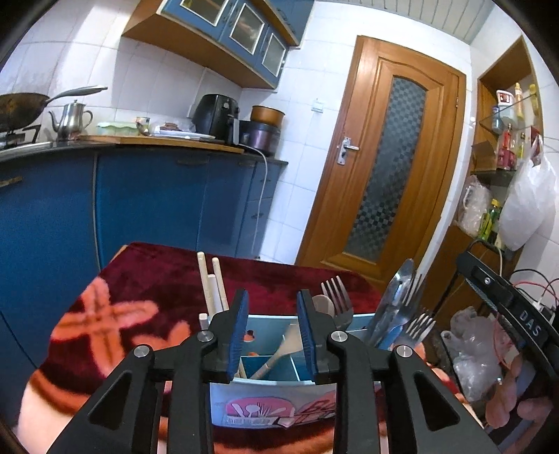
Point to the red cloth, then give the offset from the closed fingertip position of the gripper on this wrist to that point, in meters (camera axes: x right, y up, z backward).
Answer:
(140, 286), offset (-0.206, -0.038, -0.148)

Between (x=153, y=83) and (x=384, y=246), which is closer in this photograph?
(x=153, y=83)

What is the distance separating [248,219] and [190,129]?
63.5 centimetres

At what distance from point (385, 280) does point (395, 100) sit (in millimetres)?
1237

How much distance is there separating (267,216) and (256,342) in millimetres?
1435

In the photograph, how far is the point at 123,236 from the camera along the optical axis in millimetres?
535

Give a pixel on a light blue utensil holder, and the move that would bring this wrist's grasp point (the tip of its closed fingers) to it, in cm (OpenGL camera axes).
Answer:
(271,395), offset (-0.2, -6.9, 1.5)

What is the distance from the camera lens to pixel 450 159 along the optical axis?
0.993 meters

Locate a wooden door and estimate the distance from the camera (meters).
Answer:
(388, 157), 1.148 meters

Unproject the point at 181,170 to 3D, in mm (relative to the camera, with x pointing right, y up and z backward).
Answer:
(-320, 234, -663)

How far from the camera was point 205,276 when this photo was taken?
14.0 centimetres

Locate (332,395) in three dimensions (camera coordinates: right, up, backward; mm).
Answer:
(45, -123, -133)

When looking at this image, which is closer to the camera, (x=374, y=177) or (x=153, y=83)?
(x=153, y=83)

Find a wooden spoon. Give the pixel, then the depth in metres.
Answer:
(280, 353), 0.167 metres

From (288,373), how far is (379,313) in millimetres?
112

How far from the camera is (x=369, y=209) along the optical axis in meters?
1.283

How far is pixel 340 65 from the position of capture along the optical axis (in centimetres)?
109.4

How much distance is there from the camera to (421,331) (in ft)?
0.569

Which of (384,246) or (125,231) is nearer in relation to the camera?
(125,231)

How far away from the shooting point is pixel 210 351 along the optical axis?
0.072 metres

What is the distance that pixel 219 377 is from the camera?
64 mm
